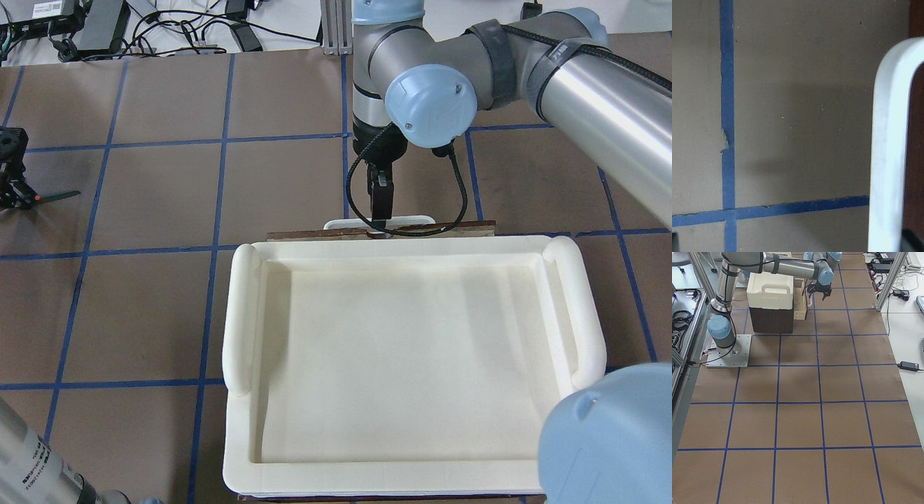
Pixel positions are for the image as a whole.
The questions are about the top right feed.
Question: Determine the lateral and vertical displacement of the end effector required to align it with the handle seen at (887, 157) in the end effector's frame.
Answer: right 0.046 metres, up 0.040 metres

